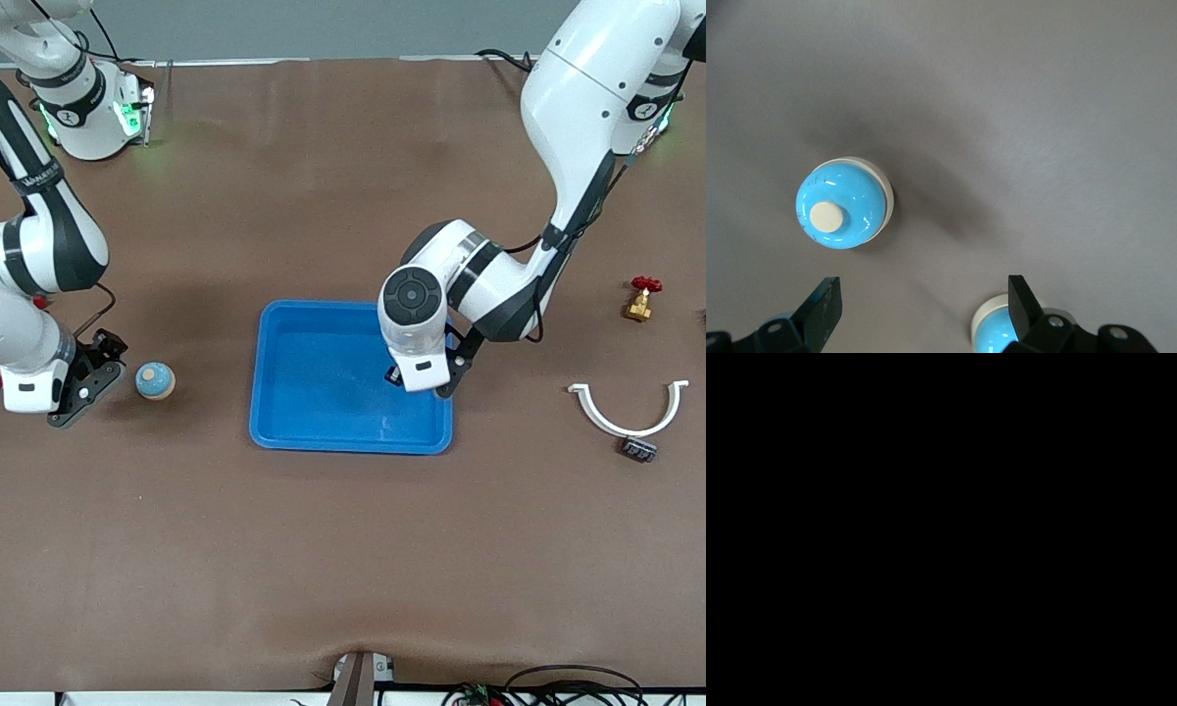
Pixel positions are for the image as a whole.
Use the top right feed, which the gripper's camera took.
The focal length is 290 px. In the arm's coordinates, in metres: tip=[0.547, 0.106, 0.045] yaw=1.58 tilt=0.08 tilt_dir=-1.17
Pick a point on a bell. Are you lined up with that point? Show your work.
Bell: pixel (842, 203)
Where the gripper would land: (932, 247)
Gap right in the picture ≈ -0.051 m
Gap up in the picture ≈ 0.042 m
Picture right, in the arm's axes = (cos(yaw), sin(yaw)) = (cos(1.58), sin(1.58)) = (-0.009, 1.000)
Picture up, in the arm's axes = (-sin(yaw), cos(yaw)) = (-1.000, -0.009)
Move = gap right × picture right + gap up × picture up = -0.051 × (-0.009, 1.000) + 0.042 × (-1.000, -0.009) = (-0.042, -0.051) m
Target = tip + move = (0.547, 0.106) + (-0.042, -0.051) = (0.505, 0.055) m
Length of the move = √((-0.042)² + (-0.051)²) = 0.066 m
Lined up (within 0.02 m)? 0.066 ≥ 0.02, so no
